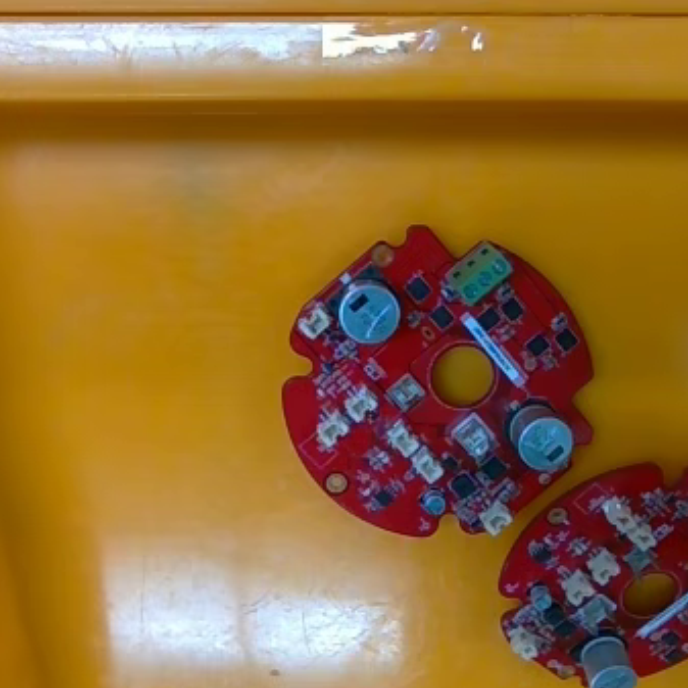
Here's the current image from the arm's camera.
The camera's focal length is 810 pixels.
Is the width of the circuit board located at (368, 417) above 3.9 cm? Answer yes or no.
yes
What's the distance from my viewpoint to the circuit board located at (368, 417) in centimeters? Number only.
23.7
